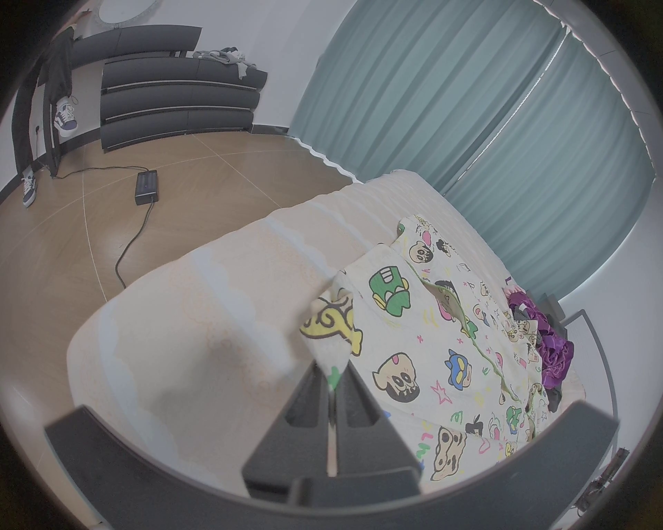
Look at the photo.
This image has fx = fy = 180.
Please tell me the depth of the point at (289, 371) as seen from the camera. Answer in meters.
0.086 m
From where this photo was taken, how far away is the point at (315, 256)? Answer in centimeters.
15.6 cm
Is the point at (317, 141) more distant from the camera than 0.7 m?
yes
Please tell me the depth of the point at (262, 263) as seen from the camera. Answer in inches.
5.1 in
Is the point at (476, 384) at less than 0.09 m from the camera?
no
